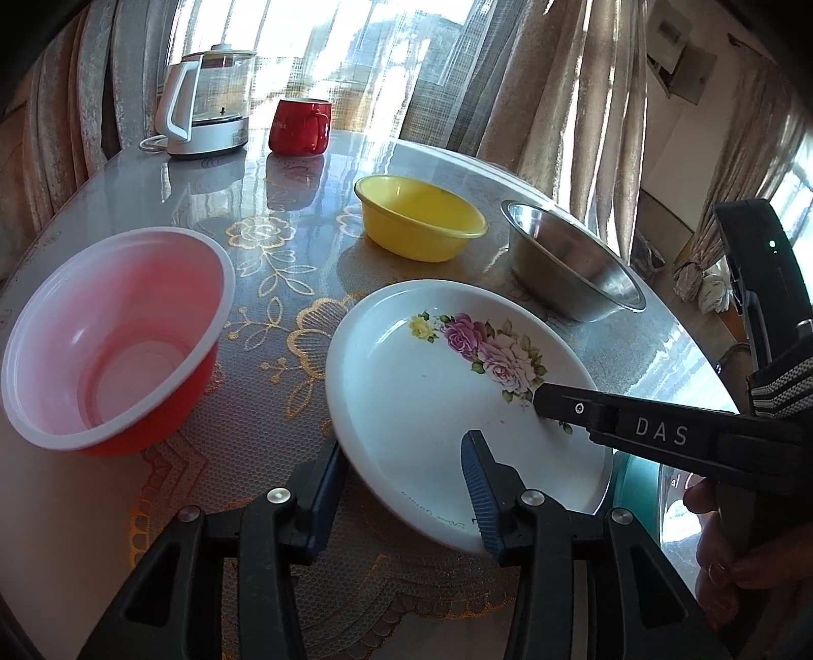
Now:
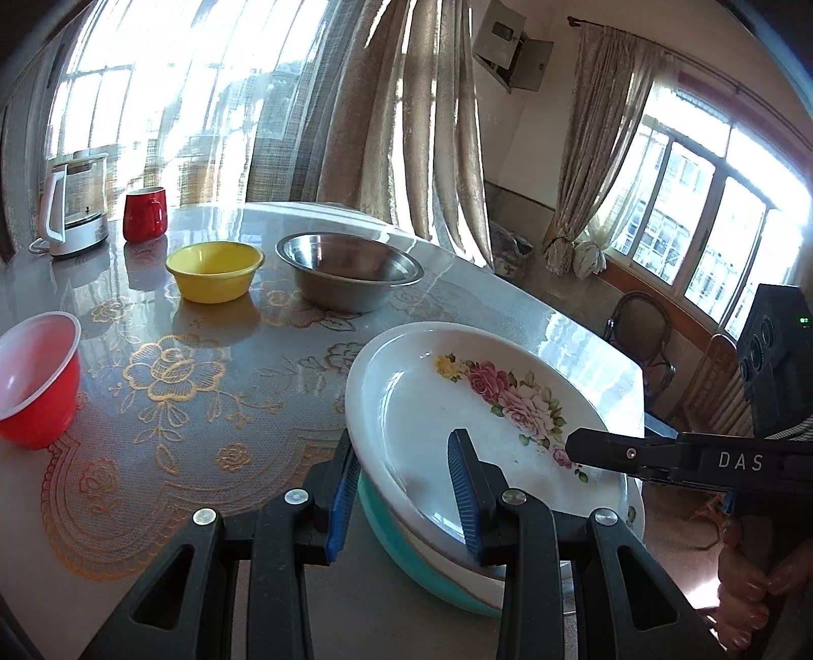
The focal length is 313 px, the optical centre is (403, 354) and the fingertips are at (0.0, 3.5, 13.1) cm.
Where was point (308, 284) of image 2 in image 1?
[530, 266]
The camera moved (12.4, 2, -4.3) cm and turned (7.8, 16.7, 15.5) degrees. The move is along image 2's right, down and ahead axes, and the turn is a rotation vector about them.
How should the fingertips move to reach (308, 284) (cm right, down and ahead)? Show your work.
Match in image 1: (530, 266)
Lens distortion: too large to triangulate
Depth ≈ 30.7 cm
Right of the camera ≈ -9.7 cm
Down from the camera ≈ -7.2 cm
From the fingertips = (right, down, depth) - fingertips = (-9.7, -7.2, 30.7) - (0.0, 3.5, 13.1) = (-9.7, -10.7, 17.6) cm
Would the fingertips close on that exact spot? no
